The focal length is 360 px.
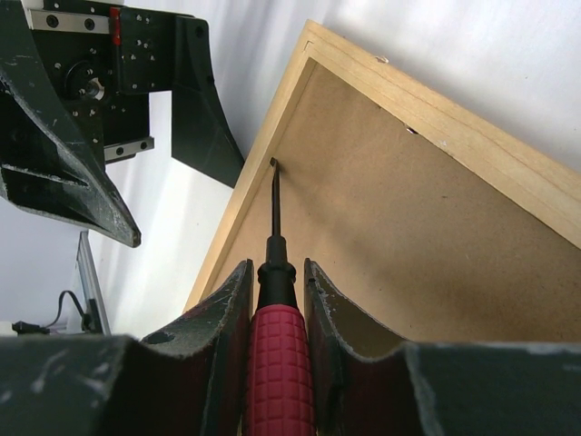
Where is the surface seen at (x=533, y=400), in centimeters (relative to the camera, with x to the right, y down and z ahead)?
(2.1, 1.6, 3.1)

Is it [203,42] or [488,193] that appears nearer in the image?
[488,193]

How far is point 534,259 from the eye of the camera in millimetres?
114

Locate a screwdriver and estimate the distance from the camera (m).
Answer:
(277, 363), 0.104 m

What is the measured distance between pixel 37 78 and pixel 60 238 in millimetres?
760

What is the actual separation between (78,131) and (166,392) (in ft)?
0.55

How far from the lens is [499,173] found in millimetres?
118

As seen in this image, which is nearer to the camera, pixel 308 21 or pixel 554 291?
pixel 554 291

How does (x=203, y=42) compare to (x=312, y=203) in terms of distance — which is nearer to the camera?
(x=312, y=203)

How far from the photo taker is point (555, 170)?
4.17 inches

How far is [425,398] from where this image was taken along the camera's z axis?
33mm

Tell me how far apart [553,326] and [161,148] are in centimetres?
39.9

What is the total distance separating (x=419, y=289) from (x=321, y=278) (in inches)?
1.88

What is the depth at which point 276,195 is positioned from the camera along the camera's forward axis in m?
0.19

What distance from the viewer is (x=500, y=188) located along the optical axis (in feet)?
0.39

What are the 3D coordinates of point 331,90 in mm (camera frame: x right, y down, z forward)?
(22, -70, 190)

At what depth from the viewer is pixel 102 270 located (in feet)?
2.09

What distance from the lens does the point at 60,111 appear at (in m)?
0.17
